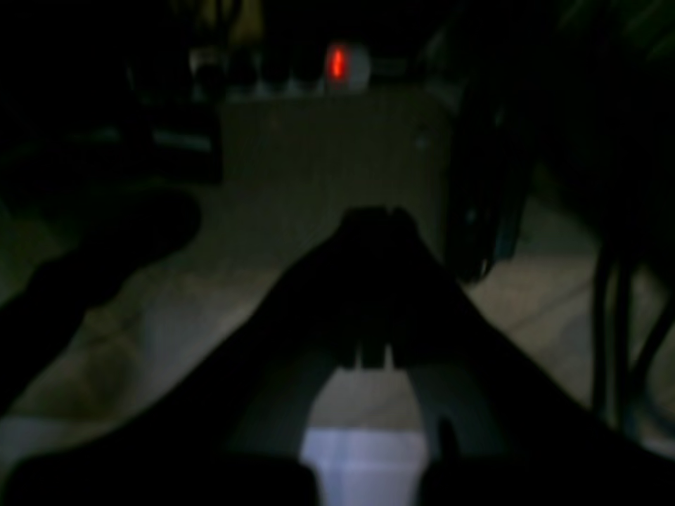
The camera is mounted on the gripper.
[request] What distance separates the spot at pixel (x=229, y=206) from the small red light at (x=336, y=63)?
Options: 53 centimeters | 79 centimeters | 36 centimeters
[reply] 36 centimeters
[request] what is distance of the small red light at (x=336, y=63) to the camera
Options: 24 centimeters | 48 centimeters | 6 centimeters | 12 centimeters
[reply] 48 centimeters
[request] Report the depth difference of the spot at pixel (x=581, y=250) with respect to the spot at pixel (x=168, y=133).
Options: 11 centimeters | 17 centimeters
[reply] 11 centimeters
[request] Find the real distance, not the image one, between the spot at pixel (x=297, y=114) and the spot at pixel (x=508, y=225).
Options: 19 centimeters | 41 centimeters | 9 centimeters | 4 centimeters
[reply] 41 centimeters
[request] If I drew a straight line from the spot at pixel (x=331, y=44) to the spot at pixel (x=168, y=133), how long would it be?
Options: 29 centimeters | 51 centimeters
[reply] 29 centimeters
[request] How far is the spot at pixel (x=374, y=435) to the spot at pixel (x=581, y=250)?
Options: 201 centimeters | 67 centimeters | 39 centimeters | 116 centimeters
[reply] 67 centimeters
